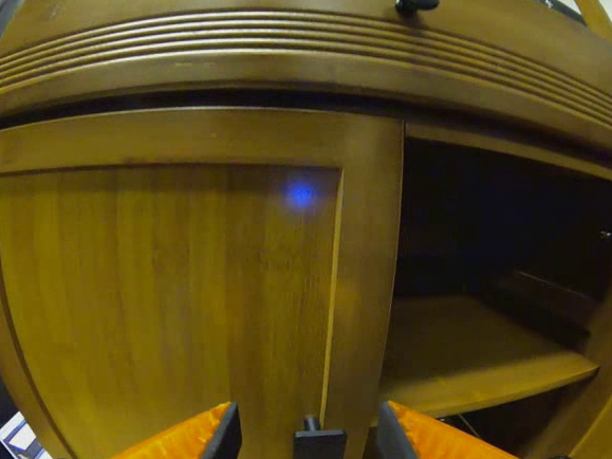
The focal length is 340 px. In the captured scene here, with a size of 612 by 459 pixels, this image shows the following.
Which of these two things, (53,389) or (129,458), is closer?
(129,458)

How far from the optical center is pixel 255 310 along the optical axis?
0.568 ft

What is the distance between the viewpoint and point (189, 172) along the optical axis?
160 millimetres

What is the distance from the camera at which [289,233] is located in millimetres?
170

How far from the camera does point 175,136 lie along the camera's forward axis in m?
0.151

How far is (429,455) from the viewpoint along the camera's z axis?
8.6cm

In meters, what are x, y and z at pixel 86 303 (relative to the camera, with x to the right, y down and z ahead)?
(-0.126, 0.045, 0.160)

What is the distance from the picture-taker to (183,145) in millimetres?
152

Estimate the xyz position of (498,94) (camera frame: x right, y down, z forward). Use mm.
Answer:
(112, -93, 162)

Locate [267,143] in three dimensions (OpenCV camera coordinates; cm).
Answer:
(-1.8, -4.7, 15.7)

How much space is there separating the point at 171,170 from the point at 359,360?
157mm

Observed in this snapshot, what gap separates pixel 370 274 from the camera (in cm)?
17.4

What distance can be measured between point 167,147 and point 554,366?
36.8 centimetres

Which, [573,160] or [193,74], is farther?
[573,160]

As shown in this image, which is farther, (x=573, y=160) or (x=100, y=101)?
(x=573, y=160)

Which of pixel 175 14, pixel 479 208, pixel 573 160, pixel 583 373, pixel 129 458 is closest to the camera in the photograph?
pixel 129 458

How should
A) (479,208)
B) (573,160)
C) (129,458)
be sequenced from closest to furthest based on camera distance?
(129,458)
(573,160)
(479,208)

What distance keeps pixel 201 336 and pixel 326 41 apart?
0.191 m

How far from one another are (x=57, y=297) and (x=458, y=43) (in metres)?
0.291

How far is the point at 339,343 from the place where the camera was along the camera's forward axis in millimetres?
178

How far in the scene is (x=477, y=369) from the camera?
246 mm

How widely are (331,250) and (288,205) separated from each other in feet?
0.112

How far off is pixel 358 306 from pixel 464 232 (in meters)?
0.391
